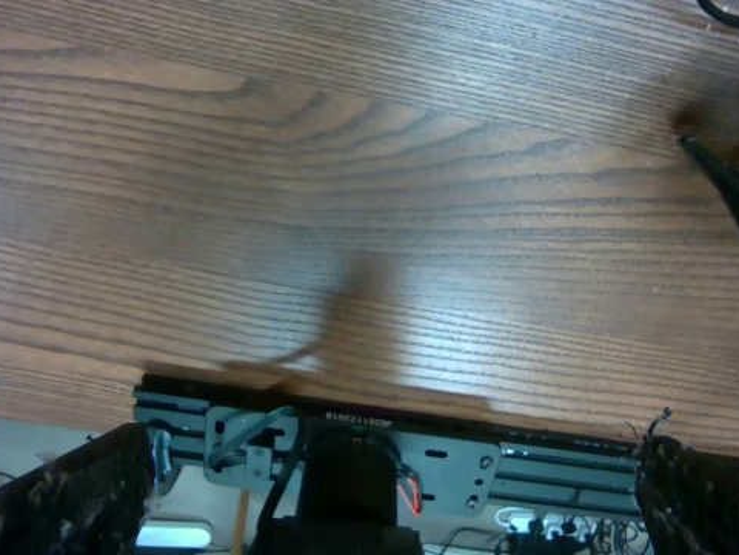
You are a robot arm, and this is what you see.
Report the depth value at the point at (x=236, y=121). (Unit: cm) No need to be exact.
Approx. 29 cm
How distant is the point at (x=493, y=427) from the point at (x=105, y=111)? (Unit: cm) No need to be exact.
Approx. 32 cm
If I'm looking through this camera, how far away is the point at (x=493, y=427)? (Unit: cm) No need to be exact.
Approx. 36 cm
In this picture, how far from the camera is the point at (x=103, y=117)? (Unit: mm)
Approx. 290 mm
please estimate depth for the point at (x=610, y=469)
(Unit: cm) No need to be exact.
Approx. 36 cm
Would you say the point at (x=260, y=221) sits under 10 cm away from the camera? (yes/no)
No
